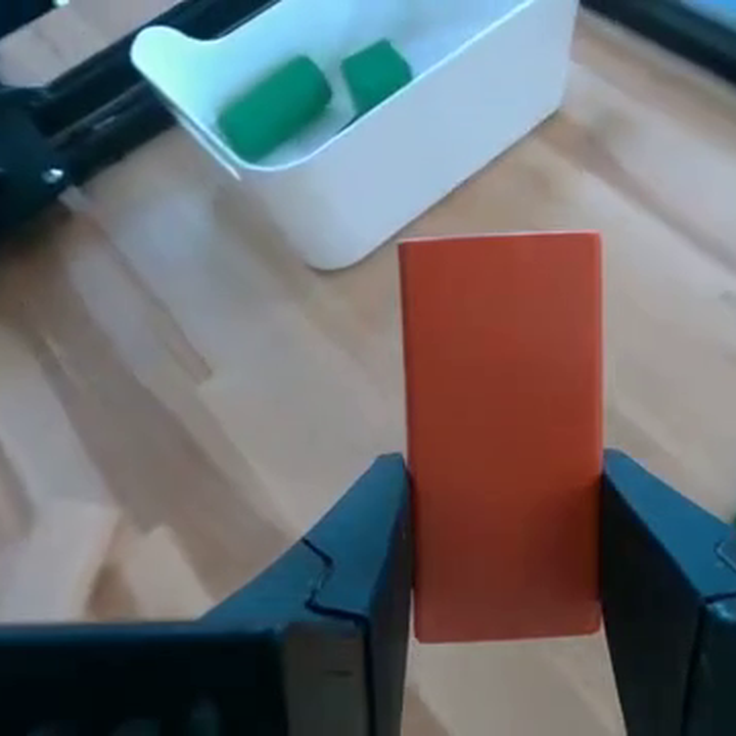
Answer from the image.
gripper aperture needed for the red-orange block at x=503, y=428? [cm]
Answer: I'd estimate 2.7 centimeters.
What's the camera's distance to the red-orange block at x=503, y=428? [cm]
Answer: 9.3 centimeters, roughly.
